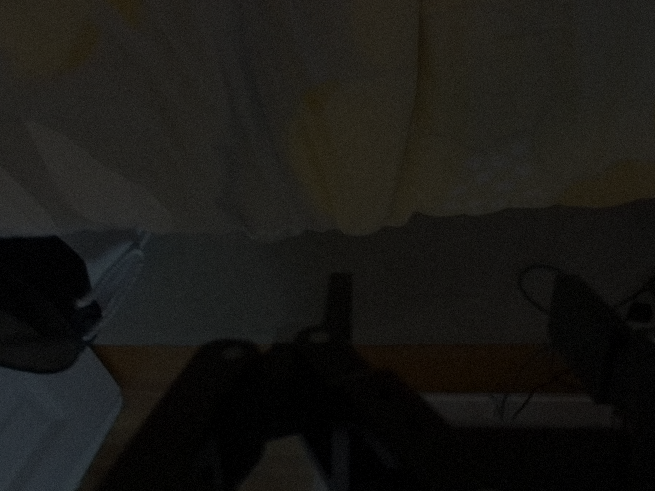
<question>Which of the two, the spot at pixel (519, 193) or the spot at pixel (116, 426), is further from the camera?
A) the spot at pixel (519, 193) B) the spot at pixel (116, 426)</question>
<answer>B)</answer>
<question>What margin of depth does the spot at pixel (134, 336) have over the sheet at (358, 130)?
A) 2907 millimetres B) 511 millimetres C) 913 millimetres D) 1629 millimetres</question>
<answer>D)</answer>
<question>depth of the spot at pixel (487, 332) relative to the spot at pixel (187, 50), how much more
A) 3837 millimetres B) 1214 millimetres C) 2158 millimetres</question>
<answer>B)</answer>
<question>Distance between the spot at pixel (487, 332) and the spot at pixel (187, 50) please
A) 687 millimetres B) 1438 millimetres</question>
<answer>B)</answer>
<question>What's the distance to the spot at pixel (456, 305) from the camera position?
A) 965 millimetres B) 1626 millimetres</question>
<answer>B)</answer>
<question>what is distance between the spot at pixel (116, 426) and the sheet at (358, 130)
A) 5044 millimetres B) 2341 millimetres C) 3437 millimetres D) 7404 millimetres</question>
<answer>B)</answer>
